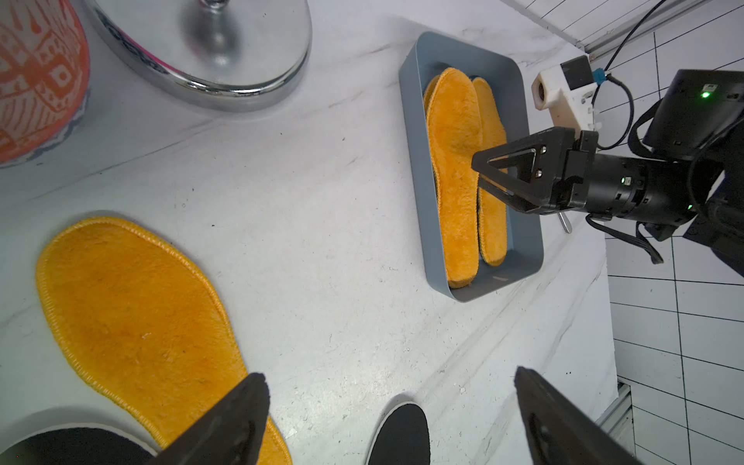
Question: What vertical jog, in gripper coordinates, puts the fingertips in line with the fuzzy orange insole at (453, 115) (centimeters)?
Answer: You'd move 6 cm up.

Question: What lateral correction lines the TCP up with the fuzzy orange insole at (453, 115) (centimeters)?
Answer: 8 cm to the right, approximately.

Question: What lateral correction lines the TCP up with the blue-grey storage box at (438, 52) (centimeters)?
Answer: 6 cm to the right, approximately.

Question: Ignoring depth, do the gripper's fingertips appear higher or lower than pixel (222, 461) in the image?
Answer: In the image, the gripper's fingertips appear higher than pixel (222, 461).

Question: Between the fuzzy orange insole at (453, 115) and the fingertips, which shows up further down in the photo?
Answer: The fingertips are further down in the photo.

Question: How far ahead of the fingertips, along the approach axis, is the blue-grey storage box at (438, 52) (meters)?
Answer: Still 0.29 m.

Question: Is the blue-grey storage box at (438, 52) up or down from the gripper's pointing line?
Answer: The gripper should go up.

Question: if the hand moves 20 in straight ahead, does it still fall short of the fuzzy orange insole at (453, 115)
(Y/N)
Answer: N

